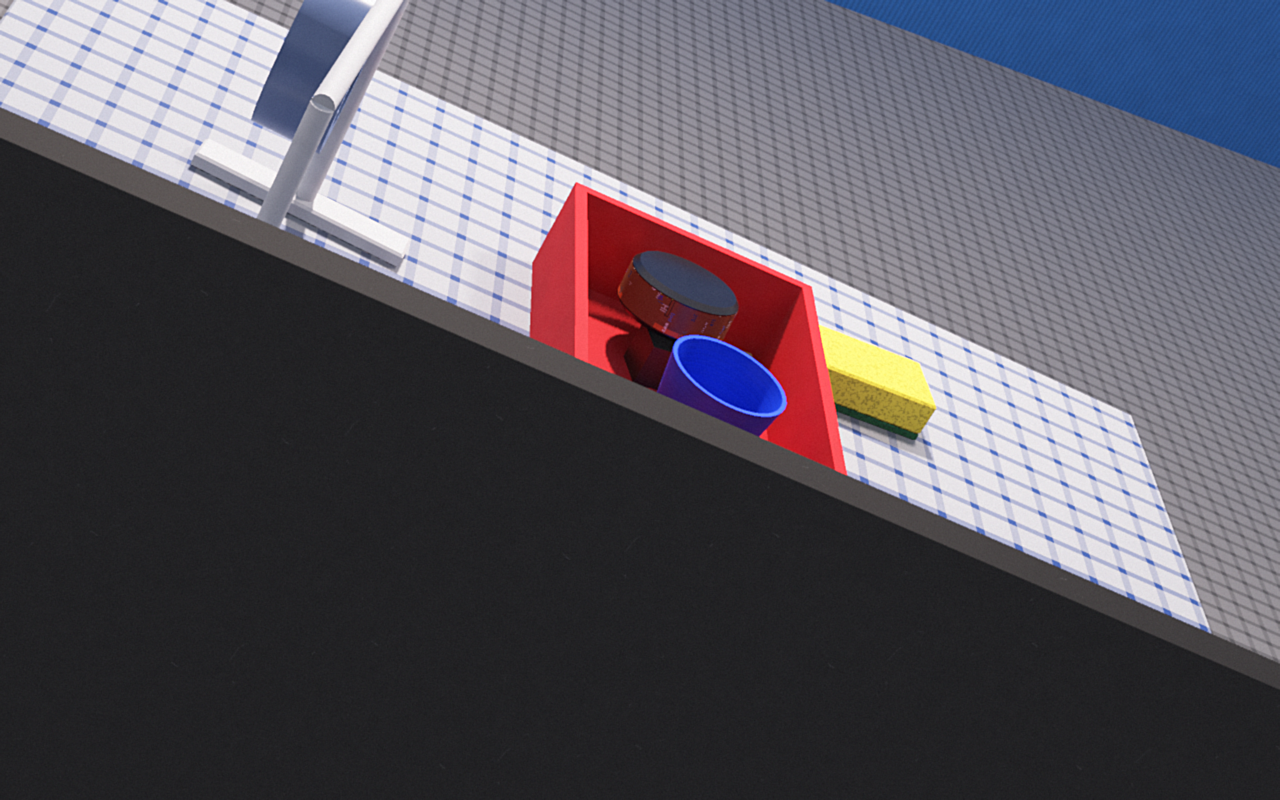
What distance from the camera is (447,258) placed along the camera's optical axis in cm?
161.5

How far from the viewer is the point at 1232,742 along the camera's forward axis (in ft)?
2.843

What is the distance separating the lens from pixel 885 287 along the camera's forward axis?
13.639 ft

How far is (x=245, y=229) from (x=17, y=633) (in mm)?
193

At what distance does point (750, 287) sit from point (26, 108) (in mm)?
541

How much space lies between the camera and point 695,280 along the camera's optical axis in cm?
161.3

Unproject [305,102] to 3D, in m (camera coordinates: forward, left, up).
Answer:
(1.389, 0.209, 0.186)

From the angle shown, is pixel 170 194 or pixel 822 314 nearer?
pixel 170 194

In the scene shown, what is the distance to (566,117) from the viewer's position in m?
4.090

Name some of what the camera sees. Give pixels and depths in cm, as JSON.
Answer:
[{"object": "can", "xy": [676, 297], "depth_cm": 157.3}]

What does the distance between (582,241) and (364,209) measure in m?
0.170

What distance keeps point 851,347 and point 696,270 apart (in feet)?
0.559

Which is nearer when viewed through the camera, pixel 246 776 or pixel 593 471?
pixel 593 471

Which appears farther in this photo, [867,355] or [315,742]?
[867,355]

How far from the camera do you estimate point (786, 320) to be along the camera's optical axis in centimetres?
168.6

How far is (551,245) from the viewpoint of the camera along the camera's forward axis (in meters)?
1.631

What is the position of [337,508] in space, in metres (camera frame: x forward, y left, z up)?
(0.810, 0.110, -0.040)

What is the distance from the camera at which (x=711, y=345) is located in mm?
1520
